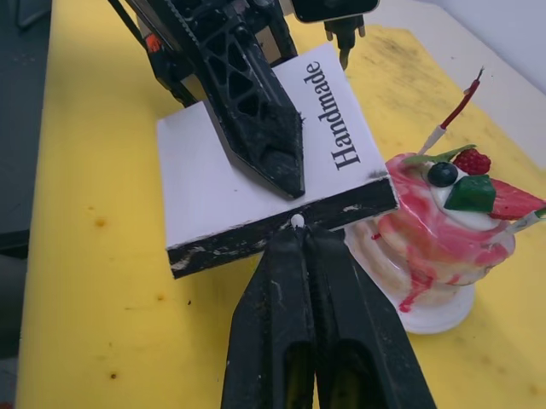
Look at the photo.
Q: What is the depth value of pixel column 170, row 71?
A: roughly 14.2 centimetres
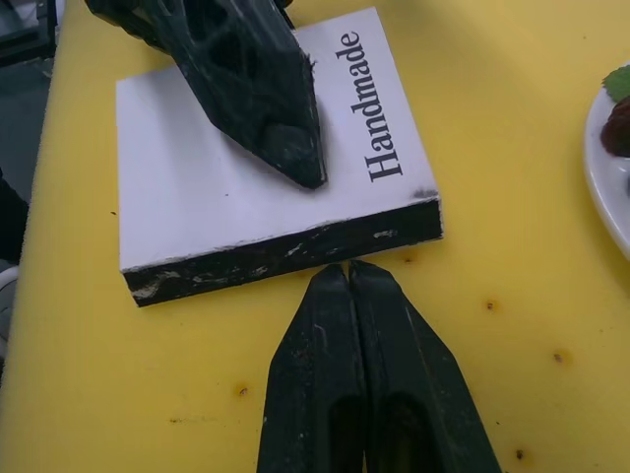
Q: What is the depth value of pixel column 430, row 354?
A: roughly 6.7 centimetres
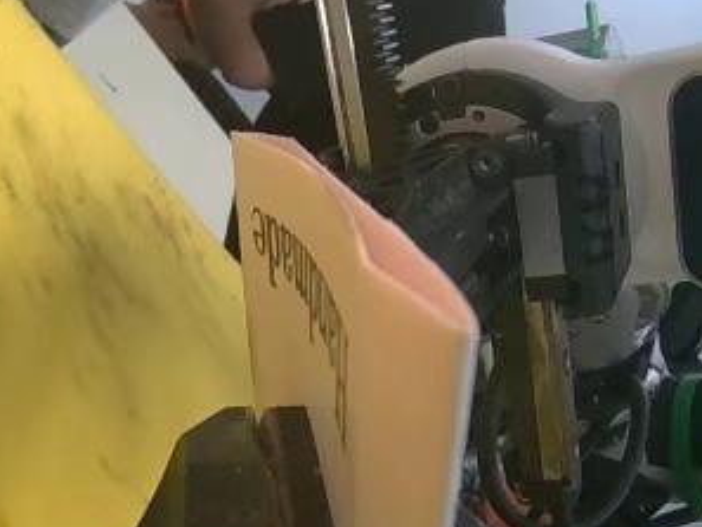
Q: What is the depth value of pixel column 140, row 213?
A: roughly 36.0 centimetres
